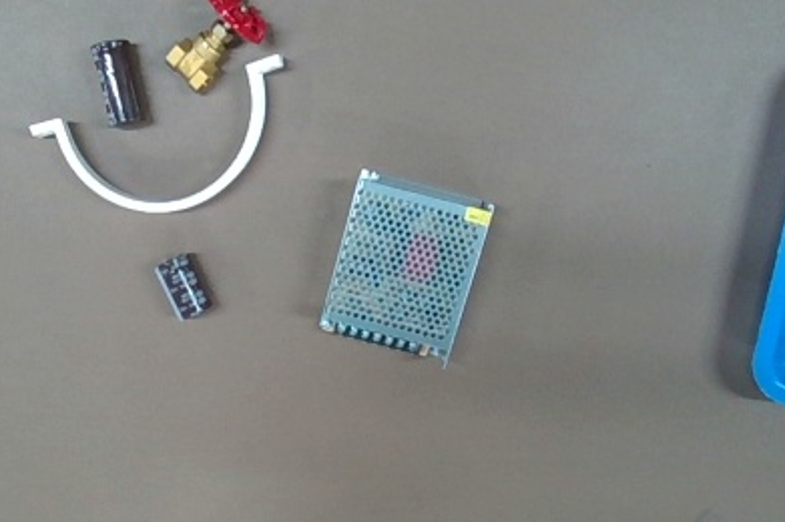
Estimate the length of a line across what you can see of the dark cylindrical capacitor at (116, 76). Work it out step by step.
Actual size ≈ 6.1 cm
Opposite edges: (110, 41), (125, 124)
Size in the image = √((125 − 110)² + (124 − 41)²) = 84 px
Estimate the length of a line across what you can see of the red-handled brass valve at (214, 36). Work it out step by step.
Actual size ≈ 6.9 cm
Opposite edges: (181, 70), (247, 4)
Size in the image = √((247 − 181)² + (70 − 4)²) = 93 px
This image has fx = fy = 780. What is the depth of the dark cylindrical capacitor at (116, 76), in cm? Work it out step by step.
Distance = focal length × actual size / size in the image = 780 × 6.1 / 84 = 56.6 cm
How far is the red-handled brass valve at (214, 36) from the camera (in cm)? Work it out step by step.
Distance = focal length × actual size / size in the image = 780 × 6.9 / 93 = 57.9 cm
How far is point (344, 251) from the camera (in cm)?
59.0
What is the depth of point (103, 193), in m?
0.598
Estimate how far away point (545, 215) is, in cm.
60.4
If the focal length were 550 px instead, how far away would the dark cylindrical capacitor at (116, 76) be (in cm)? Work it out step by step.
Distance = focal length × actual size / size in the image = 550 × 6.1 / 84 = 39.9 cm
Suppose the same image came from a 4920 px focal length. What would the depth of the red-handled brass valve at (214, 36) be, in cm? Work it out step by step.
Distance = focal length × actual size / size in the image = 4920 × 6.9 / 93 = 365.0 cm
